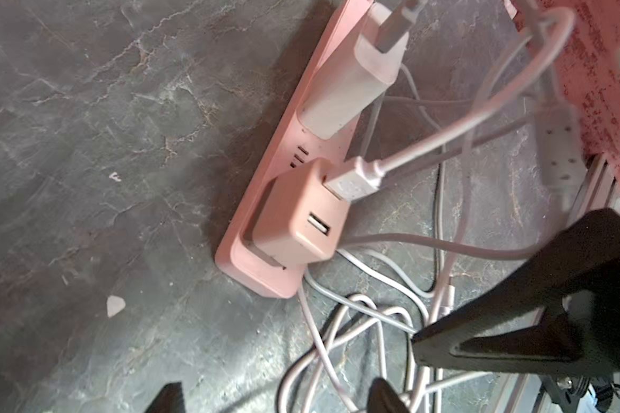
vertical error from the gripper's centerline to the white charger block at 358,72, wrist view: Up by 6.0 cm.
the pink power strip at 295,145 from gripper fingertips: 14.2 cm.
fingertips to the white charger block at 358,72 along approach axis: 11.6 cm.
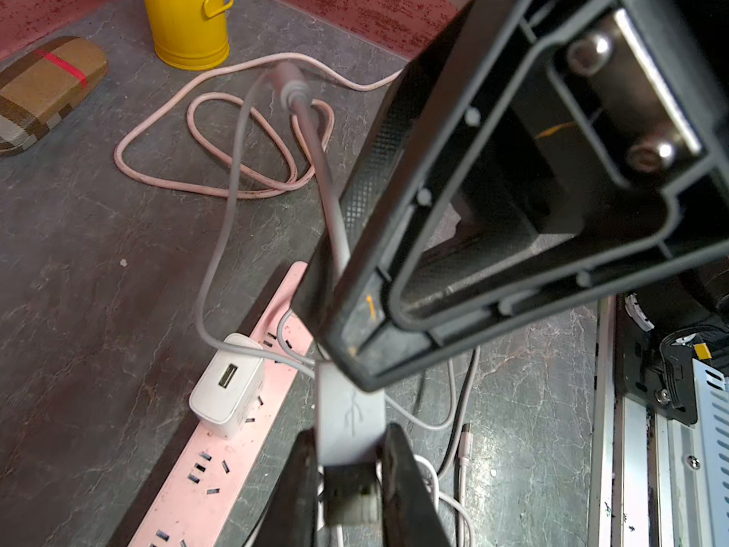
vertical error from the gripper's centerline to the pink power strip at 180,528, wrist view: Down by 16.3 cm.
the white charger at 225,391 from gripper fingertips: 14.4 cm.
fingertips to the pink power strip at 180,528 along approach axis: 6.5 cm.
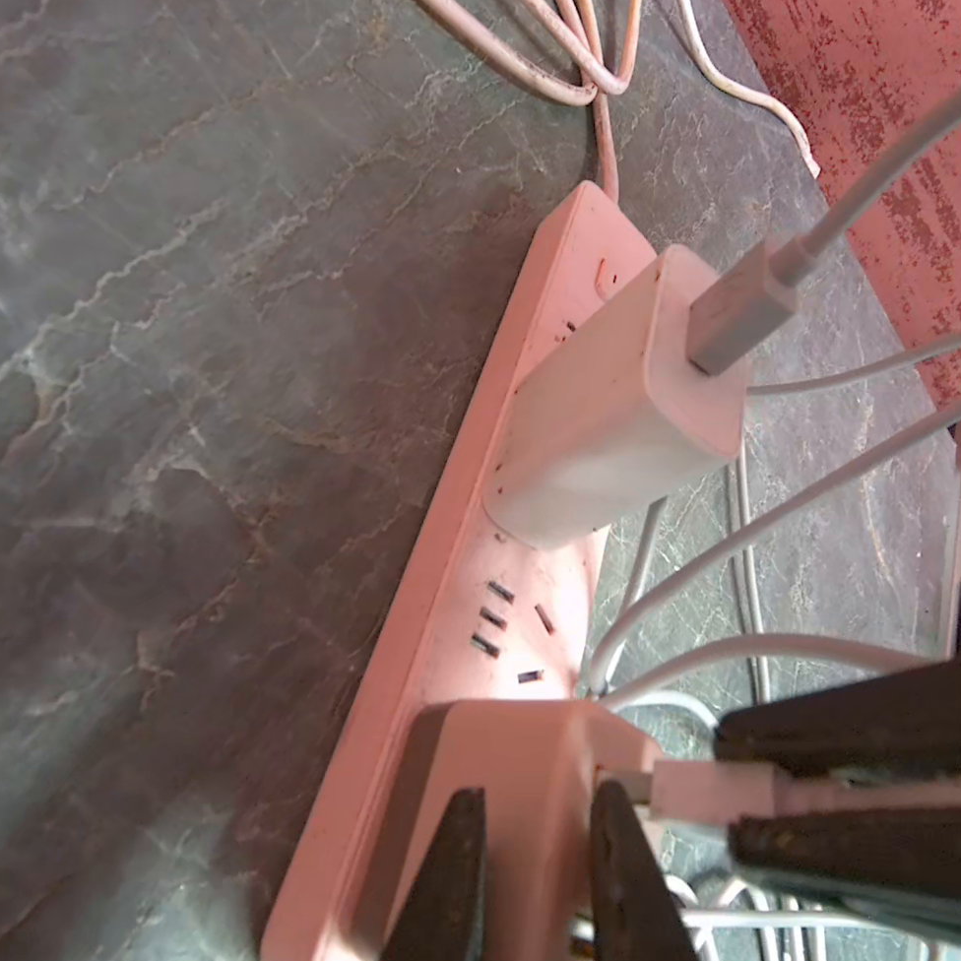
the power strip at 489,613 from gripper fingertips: 6.2 cm.
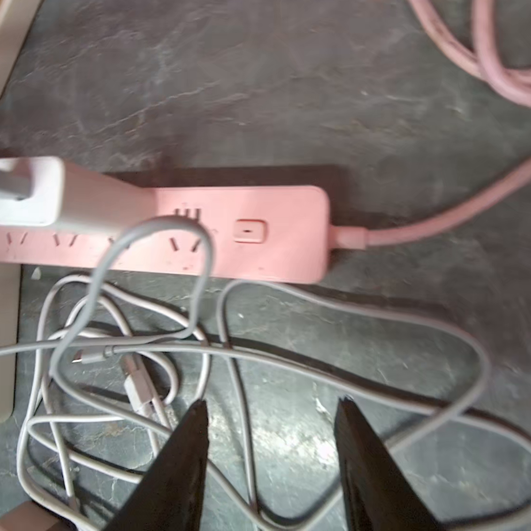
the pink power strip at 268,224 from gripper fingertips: 8.5 cm.
